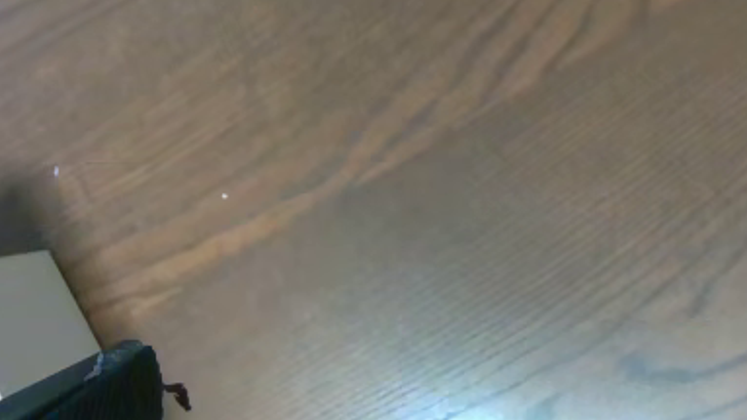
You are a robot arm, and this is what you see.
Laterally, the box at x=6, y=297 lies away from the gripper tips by 27.7 centimetres left.
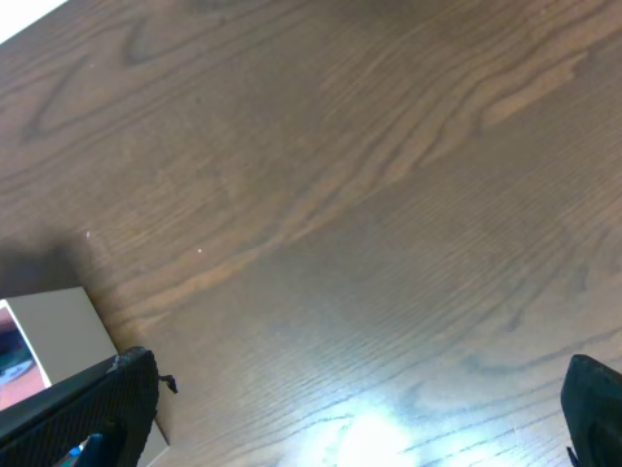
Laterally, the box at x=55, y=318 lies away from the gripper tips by 27.8 centimetres left.
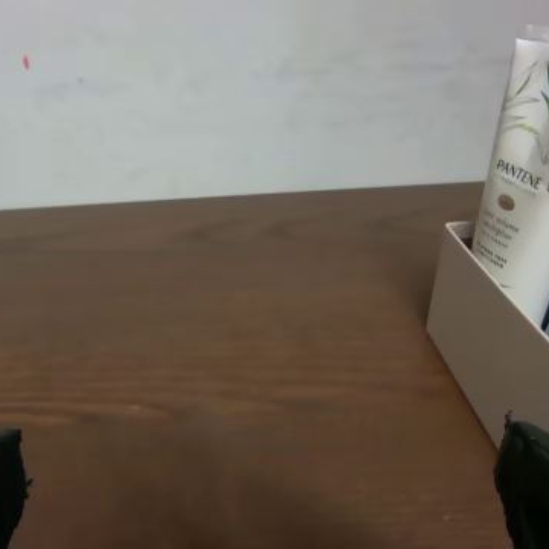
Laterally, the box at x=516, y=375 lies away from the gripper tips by 13.9 centimetres right.
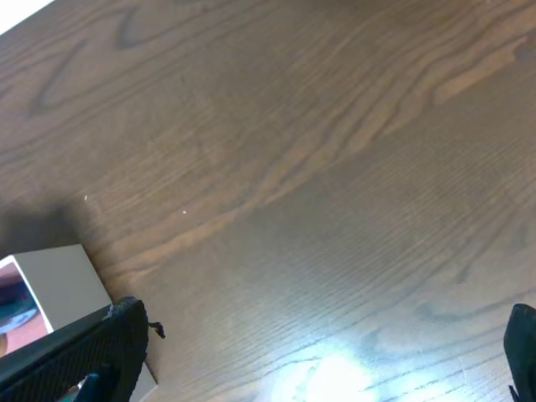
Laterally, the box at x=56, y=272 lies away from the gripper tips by 27.7 centimetres left.
